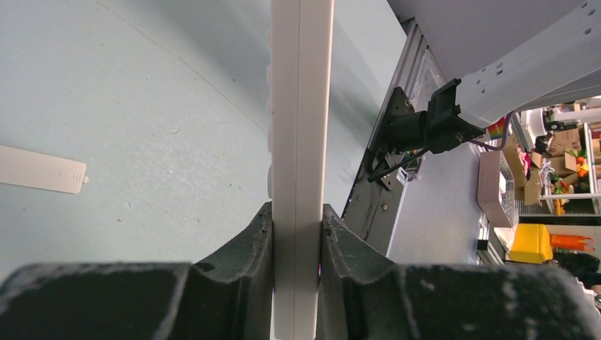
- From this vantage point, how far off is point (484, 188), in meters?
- 0.826m
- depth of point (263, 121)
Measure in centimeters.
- 35.5cm
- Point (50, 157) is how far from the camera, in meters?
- 0.217m
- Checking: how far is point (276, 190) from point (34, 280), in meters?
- 0.080m
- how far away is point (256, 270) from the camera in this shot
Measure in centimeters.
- 7.6cm
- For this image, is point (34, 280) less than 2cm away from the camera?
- no
